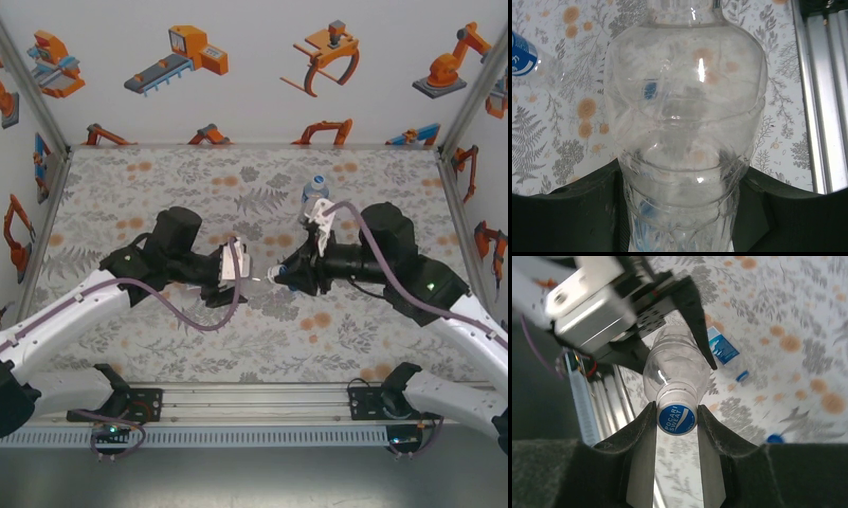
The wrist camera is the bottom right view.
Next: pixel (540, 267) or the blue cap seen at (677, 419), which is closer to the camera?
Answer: That's the blue cap seen at (677, 419).
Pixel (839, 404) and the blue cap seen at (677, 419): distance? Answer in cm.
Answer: My estimate is 41.3 cm.
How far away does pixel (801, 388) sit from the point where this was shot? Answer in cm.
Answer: 41.4 cm.
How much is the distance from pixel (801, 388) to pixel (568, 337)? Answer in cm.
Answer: It comes to 42.8 cm.
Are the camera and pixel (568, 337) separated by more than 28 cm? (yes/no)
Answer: No.
